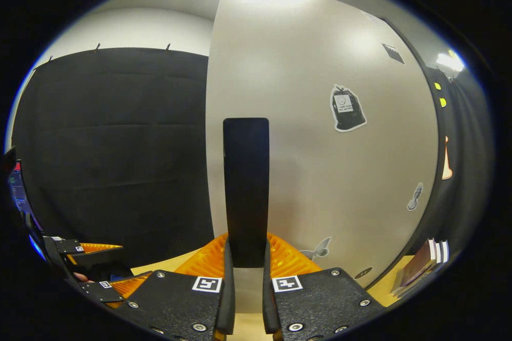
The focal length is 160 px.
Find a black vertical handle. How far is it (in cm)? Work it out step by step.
Location: (245, 130)
Opposite edges: (225, 192), (268, 192)
Size in the image = 268 − 225 = 43 px
Actual size ≈ 3.1 cm
Distance from the camera = focal length × actual size / size in the image = 160 × 3.1 / 43 = 11.5 cm
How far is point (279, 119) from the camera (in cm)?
14.6
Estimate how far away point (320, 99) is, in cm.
13.0
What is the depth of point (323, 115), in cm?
13.1
